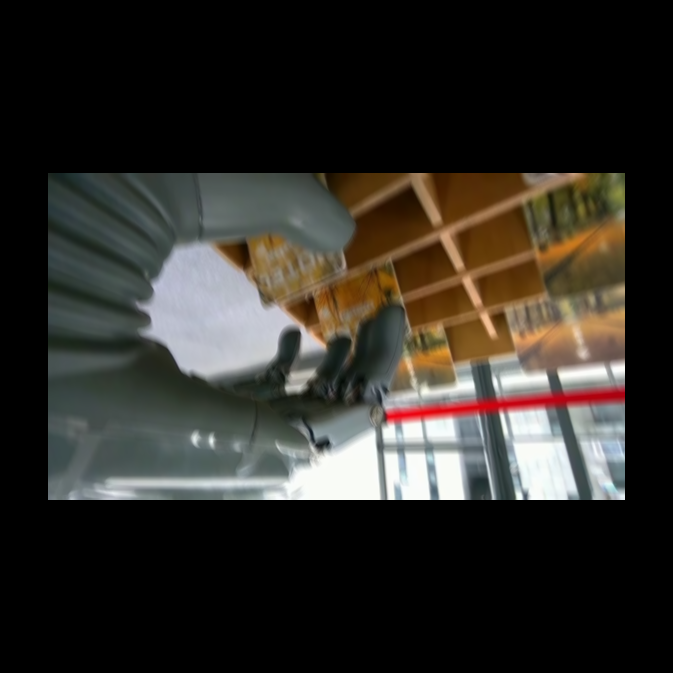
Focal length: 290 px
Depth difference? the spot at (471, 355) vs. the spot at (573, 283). Approximately 6.4 cm
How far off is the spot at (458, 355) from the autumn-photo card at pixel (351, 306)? Approximately 7.5 cm
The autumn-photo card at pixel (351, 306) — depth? Approximately 17.4 cm
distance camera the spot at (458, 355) Approximately 18.4 cm
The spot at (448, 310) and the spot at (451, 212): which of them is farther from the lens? The spot at (448, 310)
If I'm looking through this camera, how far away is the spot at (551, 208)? Approximately 11.7 cm
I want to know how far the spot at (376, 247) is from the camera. Approximately 14.3 cm
